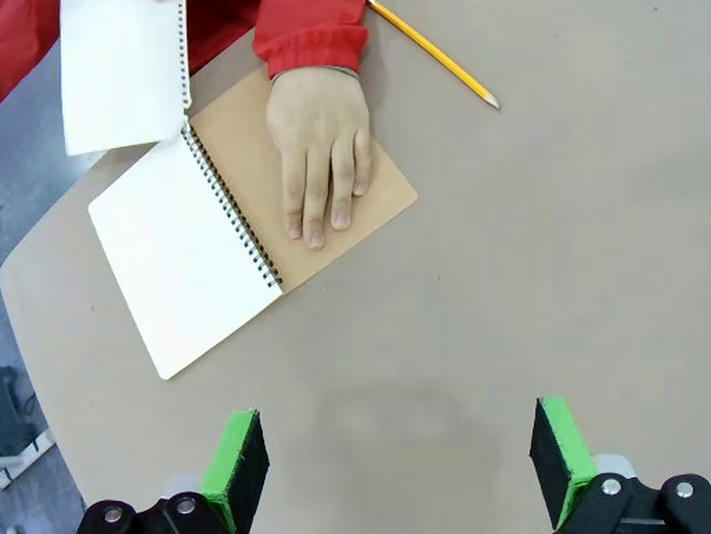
### What's the depth to the paper seen at [119, 56]? Give it in cm. Answer in JSON.
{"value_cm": 40.2}

### What's the distance to the spot at pixel [580, 38] from the camera position? Give it in cm. Answer in JSON.
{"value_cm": 38.9}

### what depth is the yellow pencil seen at [433, 53] at
Give it in cm. Answer in JSON.
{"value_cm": 41.2}

### How far is it from the yellow pencil seen at [433, 53] over to the paper seen at [119, 56]? Give it in cm. Answer in JSON.
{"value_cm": 28.9}

